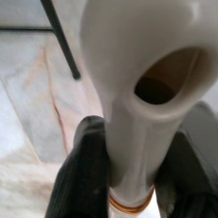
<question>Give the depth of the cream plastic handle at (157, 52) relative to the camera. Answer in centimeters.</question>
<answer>approx. 6.5 cm</answer>
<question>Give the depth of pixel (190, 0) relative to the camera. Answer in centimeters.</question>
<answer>approx. 6.0 cm</answer>
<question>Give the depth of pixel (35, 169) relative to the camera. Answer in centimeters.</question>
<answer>approx. 71.1 cm</answer>
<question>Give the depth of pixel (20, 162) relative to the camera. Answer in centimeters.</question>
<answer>approx. 71.6 cm</answer>
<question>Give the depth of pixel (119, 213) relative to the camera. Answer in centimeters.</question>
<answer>approx. 9.8 cm</answer>
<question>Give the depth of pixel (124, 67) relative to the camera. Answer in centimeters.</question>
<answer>approx. 6.7 cm</answer>
